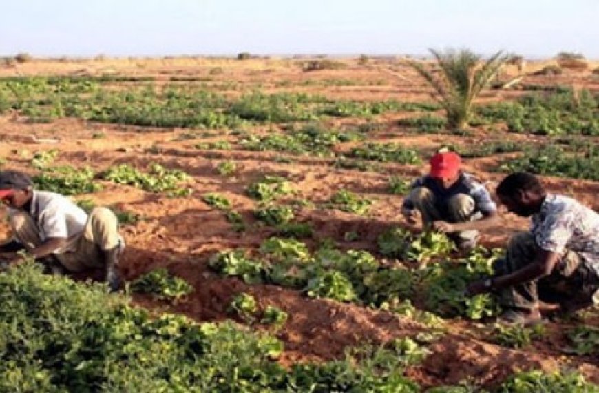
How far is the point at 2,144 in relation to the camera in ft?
44.8

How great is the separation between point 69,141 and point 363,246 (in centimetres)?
819

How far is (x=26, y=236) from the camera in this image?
6.58m

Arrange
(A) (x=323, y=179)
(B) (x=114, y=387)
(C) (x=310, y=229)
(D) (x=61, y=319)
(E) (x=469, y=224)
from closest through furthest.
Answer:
(B) (x=114, y=387), (D) (x=61, y=319), (E) (x=469, y=224), (C) (x=310, y=229), (A) (x=323, y=179)

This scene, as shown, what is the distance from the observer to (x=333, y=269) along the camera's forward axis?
6.75 meters

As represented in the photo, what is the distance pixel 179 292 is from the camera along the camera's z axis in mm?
6527

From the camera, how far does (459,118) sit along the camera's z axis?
628 inches

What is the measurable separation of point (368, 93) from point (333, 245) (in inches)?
717

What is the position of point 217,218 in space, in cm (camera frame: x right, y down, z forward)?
(-86, 23, 882)

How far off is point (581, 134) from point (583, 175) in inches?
182

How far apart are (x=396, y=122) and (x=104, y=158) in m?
7.03

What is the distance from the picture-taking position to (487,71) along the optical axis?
15953 mm

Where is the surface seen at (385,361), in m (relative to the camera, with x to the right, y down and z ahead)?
(0.52, 0.99, 5.02)

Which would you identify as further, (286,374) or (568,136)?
(568,136)

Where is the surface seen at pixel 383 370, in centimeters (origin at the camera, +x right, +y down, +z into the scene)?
(51, 106, 509)

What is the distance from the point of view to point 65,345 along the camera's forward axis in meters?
5.24

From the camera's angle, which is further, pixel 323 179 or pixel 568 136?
pixel 568 136

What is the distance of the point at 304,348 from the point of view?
5.65m

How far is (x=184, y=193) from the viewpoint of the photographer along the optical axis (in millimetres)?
9805

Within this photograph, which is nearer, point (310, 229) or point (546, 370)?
point (546, 370)

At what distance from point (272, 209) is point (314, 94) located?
16619mm

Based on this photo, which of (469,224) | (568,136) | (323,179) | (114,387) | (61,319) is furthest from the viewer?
(568,136)

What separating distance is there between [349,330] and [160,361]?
1.42m
